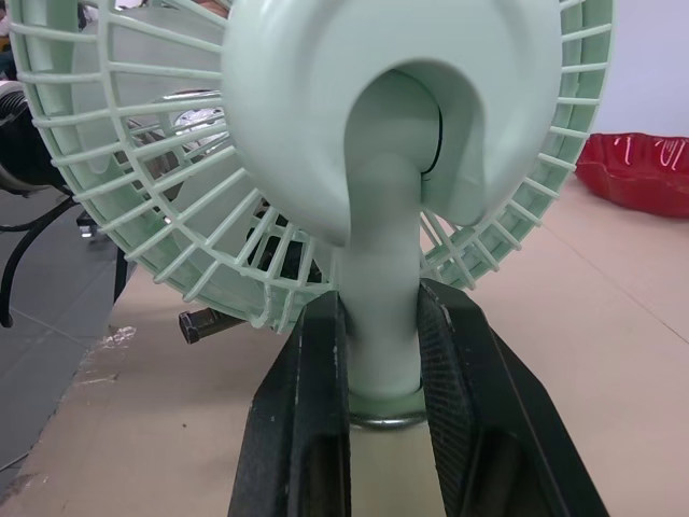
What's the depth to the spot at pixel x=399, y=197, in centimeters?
About 7.7 centimeters from the camera.
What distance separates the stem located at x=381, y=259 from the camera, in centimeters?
Roughly 8.3 centimeters from the viewpoint.
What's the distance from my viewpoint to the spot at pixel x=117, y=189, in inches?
Maybe 3.8 inches.
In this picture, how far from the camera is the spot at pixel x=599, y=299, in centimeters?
The spot at pixel x=599, y=299 sits about 30.8 centimeters away.
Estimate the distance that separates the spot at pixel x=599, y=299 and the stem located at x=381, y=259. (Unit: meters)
Roughly 0.289 meters.
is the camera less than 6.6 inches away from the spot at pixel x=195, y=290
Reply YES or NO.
YES
